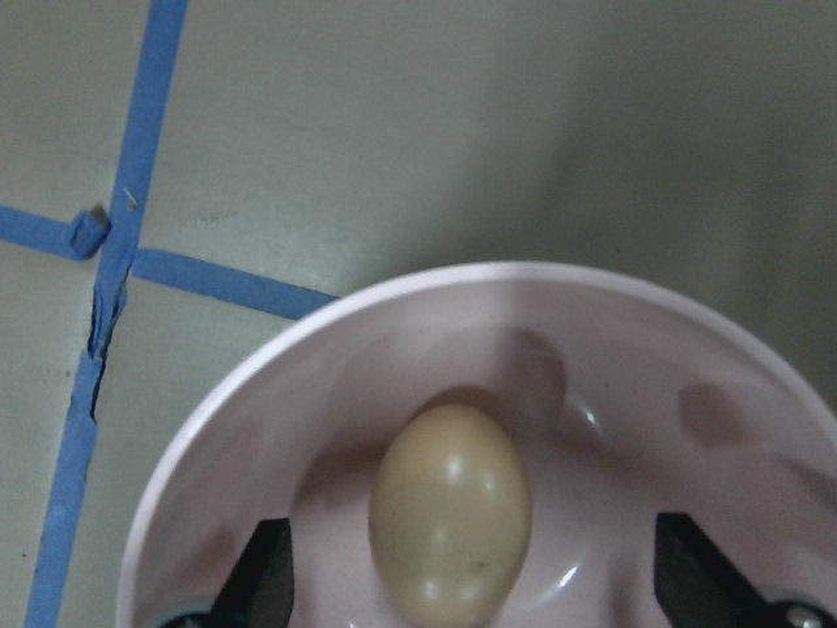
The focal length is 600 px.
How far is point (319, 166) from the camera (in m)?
0.173
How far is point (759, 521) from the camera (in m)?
0.143
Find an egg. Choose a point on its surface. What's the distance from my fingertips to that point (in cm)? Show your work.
Where the fingertips would meet: pixel (468, 533), depth ≈ 16.0 cm
Egg: pixel (451, 497), depth ≈ 15.0 cm
Forward = object depth - fingertip depth = 15.0 - 16.0 = -1.0 cm
Right of the fingertips ≈ -0.5 cm
Down from the fingertips ≈ -1.3 cm
Total distance = √(forward² + right² + down²) = √((-1.0)² + (-0.5)² + (-1.3)²) = 1.7 cm
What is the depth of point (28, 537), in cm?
18.7
